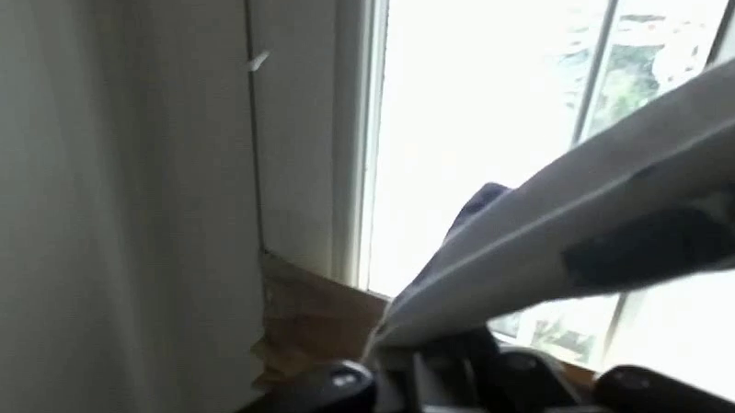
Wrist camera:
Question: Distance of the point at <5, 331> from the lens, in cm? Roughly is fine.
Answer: 114cm

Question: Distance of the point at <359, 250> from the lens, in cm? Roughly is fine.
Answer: 126cm

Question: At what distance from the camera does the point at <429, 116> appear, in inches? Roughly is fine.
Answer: 46in

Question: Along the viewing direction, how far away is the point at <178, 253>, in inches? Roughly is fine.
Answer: 56in

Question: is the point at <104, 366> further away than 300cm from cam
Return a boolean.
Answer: false

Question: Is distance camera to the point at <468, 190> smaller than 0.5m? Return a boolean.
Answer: false

